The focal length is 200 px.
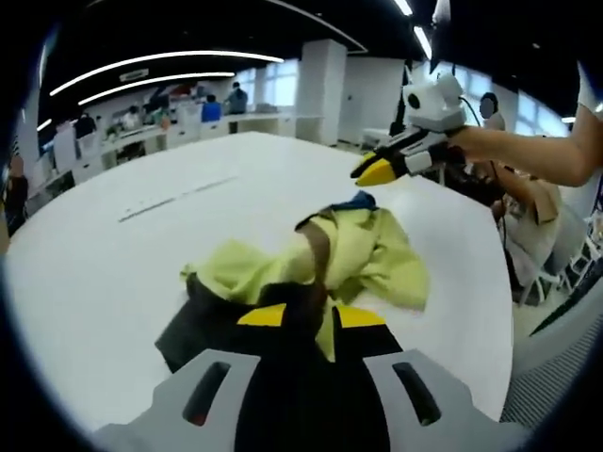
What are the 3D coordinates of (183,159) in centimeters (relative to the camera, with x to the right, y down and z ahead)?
(-41.9, -20.7, 54.8)

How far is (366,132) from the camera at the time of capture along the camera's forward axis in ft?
6.713

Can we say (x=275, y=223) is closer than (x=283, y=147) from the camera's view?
Yes

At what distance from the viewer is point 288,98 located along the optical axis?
429.5 centimetres

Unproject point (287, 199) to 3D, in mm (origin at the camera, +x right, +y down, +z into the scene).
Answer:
(-37, -39, 346)

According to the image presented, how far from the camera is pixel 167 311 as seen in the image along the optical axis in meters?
0.140

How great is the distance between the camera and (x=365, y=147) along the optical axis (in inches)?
91.41

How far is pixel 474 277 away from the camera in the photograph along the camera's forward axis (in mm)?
201

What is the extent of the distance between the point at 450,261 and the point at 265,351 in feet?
0.907

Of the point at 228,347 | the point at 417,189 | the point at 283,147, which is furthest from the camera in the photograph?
the point at 283,147

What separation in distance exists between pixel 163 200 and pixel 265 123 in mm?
2952

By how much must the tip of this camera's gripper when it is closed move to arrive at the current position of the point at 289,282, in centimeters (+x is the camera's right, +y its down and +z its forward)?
(-1.1, -0.8, 0.9)

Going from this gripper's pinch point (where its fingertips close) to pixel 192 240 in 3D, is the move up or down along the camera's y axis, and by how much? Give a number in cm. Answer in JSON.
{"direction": "up", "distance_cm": 2.6}

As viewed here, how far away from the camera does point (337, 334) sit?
0.080 metres

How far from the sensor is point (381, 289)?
179mm

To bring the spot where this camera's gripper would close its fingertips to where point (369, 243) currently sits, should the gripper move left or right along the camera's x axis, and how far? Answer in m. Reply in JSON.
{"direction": "right", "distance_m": 0.064}

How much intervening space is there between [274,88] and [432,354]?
5741 mm

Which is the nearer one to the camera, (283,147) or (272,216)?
(272,216)

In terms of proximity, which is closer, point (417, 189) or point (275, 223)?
point (275, 223)

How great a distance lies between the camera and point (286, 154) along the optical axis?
0.607m

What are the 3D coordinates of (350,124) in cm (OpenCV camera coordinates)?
(100.0, -232.3, 432.5)

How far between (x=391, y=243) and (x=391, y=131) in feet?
2.323

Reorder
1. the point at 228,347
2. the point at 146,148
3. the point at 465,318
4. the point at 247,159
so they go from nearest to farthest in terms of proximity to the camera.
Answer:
the point at 228,347 < the point at 465,318 < the point at 247,159 < the point at 146,148

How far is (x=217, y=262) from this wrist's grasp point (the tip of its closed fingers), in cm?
7.5

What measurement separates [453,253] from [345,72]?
5.221 meters

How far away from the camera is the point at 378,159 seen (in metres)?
0.248

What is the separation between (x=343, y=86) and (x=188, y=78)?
429.3 cm
